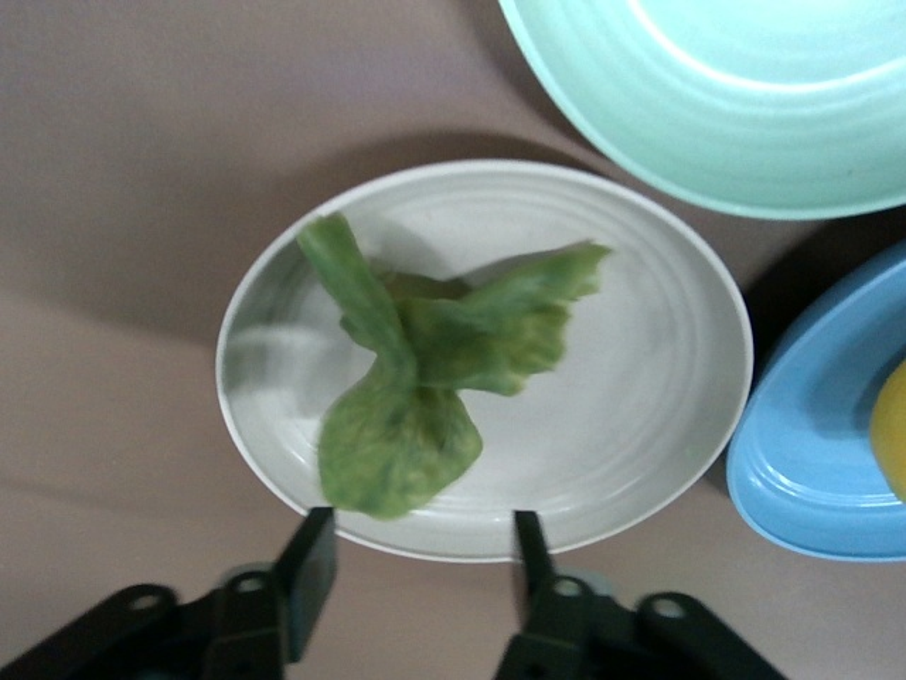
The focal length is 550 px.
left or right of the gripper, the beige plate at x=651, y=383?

right

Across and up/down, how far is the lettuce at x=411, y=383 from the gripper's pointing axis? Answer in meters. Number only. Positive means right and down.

(-0.005, -0.049)

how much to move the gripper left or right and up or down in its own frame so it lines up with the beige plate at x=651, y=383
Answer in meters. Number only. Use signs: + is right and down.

(0.084, -0.044)

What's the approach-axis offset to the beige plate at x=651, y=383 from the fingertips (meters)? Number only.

0.049

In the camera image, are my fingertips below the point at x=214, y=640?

no

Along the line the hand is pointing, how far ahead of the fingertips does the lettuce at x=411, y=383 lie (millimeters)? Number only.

16

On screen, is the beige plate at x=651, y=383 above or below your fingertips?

above

